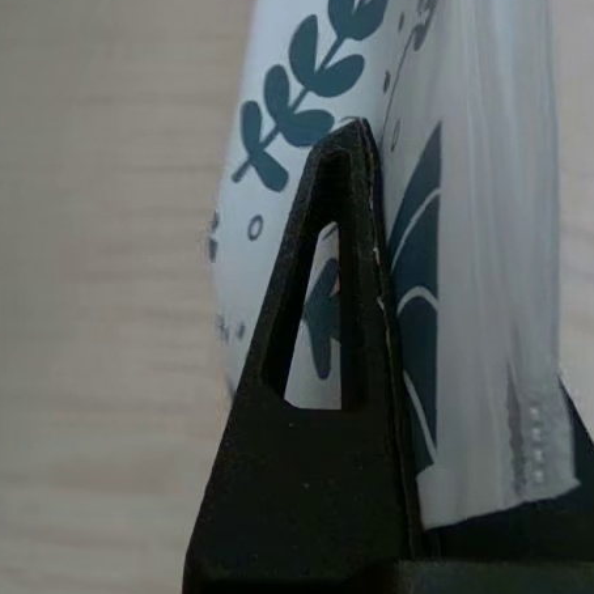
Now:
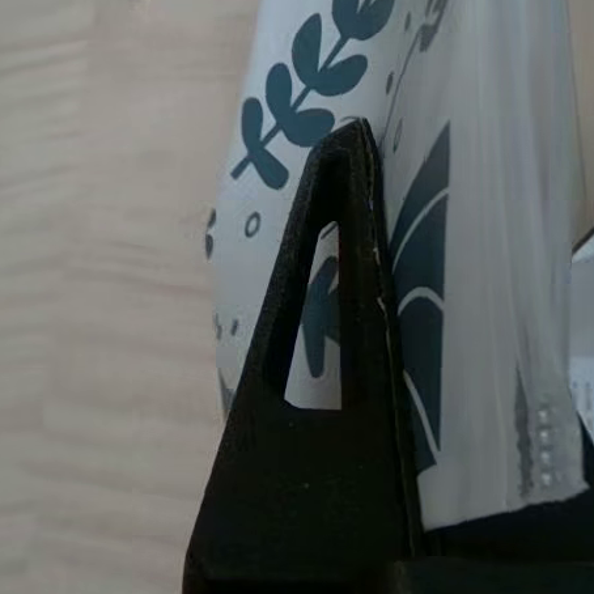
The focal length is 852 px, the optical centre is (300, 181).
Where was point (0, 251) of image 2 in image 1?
out of view
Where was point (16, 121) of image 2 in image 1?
out of view
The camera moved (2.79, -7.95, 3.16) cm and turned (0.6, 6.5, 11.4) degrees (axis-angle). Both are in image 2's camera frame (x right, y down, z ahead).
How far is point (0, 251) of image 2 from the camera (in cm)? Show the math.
Same point in image 1: out of view, so can't triangulate
Depth by eye ≈ 25.0 cm
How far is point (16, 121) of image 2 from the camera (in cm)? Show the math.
Same point in image 1: out of view, so can't triangulate
Depth by eye ≈ 26.7 cm
